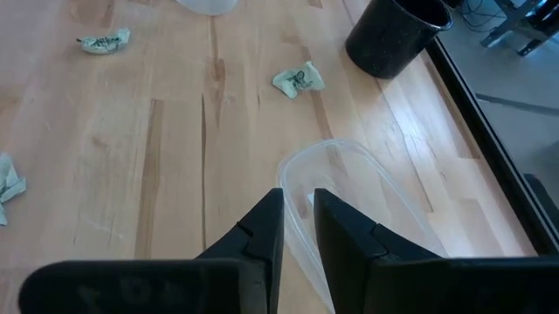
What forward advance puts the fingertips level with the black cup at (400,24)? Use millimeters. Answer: Roughly 251 mm.
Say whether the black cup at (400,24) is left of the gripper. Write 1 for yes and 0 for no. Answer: 0
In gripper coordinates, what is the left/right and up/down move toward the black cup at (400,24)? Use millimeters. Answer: 126 mm to the right, then 82 mm up.
